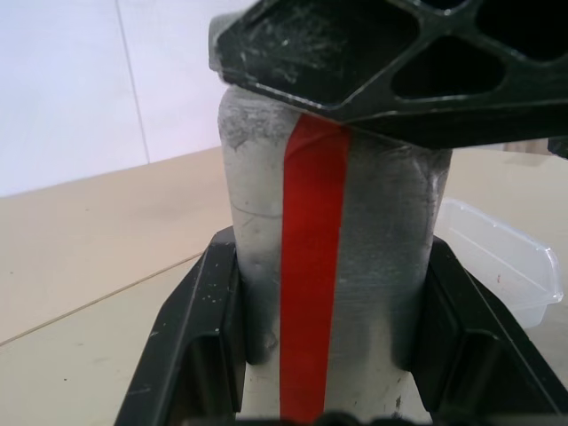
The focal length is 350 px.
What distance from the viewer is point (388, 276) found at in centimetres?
6.3

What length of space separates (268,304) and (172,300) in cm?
1.8

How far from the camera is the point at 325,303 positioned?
65 millimetres

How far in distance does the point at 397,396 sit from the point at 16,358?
243 millimetres

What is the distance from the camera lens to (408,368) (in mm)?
78

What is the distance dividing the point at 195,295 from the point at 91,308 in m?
0.242

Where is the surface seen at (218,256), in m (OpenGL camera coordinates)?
(-0.014, -0.009, -0.075)

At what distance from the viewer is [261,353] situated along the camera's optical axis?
7.6 cm

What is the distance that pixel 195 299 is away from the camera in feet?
0.210

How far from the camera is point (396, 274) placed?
0.064 m

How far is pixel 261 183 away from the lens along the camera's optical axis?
0.060 meters

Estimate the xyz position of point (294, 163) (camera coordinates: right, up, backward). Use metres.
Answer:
(0.002, 0.008, -0.057)

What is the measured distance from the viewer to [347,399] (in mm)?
74

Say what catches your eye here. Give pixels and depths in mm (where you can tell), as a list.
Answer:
- jar [373, 267]: 62 mm
- clear box [501, 267]

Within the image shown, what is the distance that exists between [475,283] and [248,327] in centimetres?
4.7
